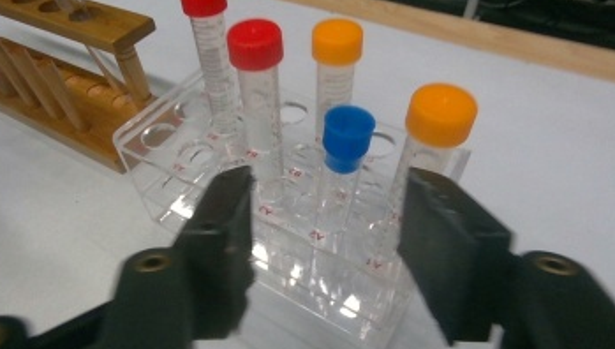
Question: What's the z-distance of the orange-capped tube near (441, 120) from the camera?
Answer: 11.9 centimeters

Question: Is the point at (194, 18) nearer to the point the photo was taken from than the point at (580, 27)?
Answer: yes

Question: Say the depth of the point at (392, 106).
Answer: 31.4 centimeters

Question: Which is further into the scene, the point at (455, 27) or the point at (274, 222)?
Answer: the point at (455, 27)

